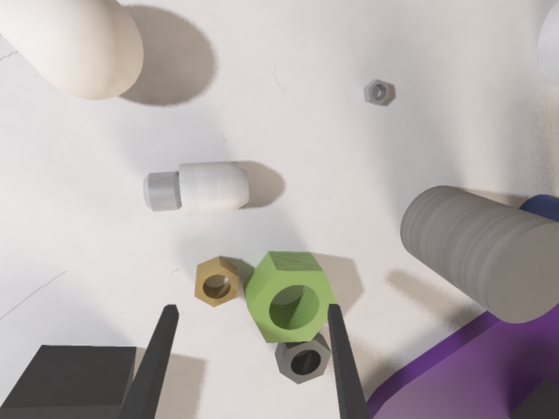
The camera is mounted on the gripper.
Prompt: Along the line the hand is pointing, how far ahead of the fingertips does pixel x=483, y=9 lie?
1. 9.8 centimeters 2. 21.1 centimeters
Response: 1. 9.8 centimeters

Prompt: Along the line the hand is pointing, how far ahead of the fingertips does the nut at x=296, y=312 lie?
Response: 2.0 centimeters.

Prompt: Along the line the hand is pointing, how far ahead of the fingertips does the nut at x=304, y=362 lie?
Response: 1.1 centimeters.

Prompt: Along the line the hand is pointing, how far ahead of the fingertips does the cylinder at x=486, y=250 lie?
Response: 1.1 centimeters.

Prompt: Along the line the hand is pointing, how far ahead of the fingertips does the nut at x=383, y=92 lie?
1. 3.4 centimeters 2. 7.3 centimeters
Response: 2. 7.3 centimeters

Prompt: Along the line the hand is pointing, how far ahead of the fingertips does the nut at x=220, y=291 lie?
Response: 2.1 centimeters.

